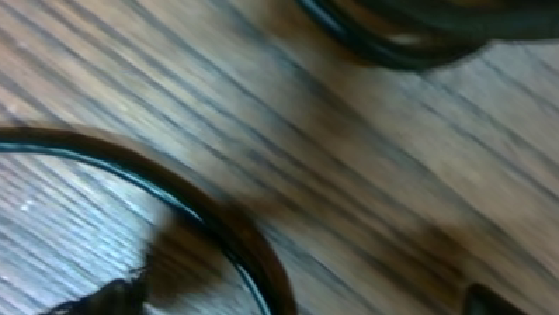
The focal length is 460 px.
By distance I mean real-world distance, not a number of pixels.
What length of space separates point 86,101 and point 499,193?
0.284 ft

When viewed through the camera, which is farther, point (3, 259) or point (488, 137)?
point (3, 259)

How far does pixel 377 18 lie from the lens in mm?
83

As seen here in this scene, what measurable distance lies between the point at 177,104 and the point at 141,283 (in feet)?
0.128

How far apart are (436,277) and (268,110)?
51 mm

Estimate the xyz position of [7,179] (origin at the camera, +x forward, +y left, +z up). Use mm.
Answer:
(102, 59, -5)

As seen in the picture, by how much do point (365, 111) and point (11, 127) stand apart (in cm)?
7.4

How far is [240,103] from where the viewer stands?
91 mm

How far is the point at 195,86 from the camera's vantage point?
9.2 cm

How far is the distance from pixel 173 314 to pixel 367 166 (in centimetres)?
5.6

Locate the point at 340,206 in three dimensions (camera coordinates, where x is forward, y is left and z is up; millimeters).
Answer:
(95, -13, -10)

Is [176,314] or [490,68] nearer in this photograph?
[490,68]

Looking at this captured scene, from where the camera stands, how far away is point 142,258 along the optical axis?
10.4 centimetres

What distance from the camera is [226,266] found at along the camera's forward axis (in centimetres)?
10.2

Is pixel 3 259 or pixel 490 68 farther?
pixel 3 259

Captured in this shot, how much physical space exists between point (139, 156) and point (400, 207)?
5.6cm

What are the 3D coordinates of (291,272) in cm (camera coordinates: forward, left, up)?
(10.1, -0.3, -2.5)

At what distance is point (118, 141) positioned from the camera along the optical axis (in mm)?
97

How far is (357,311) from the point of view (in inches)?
4.02

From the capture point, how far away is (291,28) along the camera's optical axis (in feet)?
0.283

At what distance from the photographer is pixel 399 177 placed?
92 mm
